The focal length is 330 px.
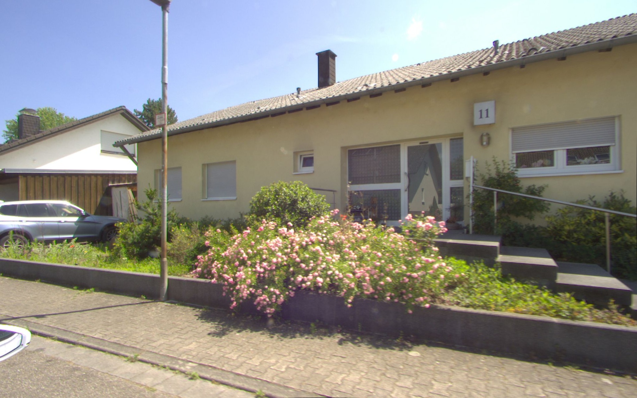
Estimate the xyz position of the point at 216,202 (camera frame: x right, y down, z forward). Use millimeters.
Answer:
(-3426, -71, 10915)

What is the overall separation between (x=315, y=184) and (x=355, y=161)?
1243mm

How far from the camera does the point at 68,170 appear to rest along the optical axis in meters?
13.9

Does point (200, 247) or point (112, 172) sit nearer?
point (200, 247)

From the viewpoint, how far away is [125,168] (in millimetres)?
19049

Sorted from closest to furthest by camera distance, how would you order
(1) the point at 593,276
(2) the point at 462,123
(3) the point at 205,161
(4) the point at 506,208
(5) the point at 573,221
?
(1) the point at 593,276 < (5) the point at 573,221 < (4) the point at 506,208 < (2) the point at 462,123 < (3) the point at 205,161

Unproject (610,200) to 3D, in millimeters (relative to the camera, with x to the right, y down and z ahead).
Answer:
(5112, -74, 5716)

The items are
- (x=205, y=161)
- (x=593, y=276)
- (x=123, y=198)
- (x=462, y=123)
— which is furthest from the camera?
(x=123, y=198)

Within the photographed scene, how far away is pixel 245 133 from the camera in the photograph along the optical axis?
10260mm

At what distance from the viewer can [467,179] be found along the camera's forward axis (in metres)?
6.93

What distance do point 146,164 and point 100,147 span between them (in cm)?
715

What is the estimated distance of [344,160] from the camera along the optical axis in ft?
28.4

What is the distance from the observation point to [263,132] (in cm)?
989

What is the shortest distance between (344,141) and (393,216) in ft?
7.36

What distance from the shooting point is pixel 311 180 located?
29.5ft

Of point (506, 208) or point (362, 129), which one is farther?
point (362, 129)

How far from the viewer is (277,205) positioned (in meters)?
5.98

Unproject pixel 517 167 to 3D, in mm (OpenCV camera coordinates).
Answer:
(3878, -710, 6373)

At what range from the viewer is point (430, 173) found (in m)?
7.68

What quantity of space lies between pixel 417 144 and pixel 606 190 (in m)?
3.62

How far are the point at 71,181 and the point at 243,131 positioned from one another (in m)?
9.11

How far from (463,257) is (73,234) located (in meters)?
12.4
